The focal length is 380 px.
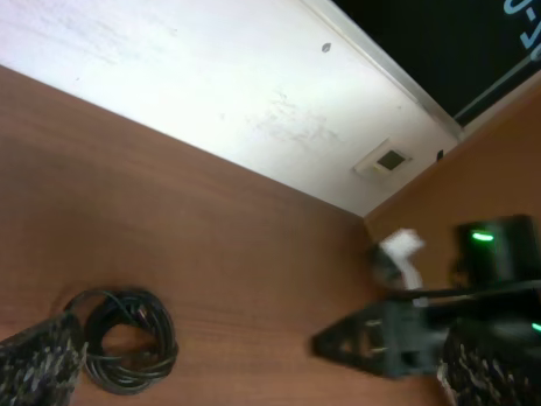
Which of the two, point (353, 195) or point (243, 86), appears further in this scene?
point (353, 195)

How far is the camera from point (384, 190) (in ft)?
3.781

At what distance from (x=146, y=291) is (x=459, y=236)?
1.253 feet

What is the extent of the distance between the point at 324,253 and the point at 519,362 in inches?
34.56

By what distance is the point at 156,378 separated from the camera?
45.2 centimetres

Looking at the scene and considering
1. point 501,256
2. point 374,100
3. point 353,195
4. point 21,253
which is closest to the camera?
point 501,256

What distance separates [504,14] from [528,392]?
3.227ft

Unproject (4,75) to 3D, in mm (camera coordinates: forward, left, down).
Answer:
(589, 419, -201)

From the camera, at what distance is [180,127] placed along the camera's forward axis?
0.782 metres

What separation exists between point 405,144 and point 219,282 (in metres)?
0.644

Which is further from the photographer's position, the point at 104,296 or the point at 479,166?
the point at 479,166

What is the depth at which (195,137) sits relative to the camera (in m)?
0.811

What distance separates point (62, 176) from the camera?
0.551 meters

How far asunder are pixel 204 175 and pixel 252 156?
0.514ft

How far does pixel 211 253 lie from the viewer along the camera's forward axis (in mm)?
667

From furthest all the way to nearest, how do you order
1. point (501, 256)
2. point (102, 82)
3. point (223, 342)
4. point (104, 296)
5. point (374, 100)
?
point (374, 100) > point (102, 82) > point (223, 342) > point (104, 296) > point (501, 256)

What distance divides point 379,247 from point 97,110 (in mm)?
563

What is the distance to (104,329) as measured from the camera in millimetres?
448

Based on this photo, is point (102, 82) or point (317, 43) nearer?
point (102, 82)

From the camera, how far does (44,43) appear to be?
1.930ft

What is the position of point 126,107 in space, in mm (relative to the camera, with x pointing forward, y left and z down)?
(714, 272, -180)

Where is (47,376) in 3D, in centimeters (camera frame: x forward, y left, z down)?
(8.0, 4.7, 3.7)

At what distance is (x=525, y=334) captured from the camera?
32.2 cm
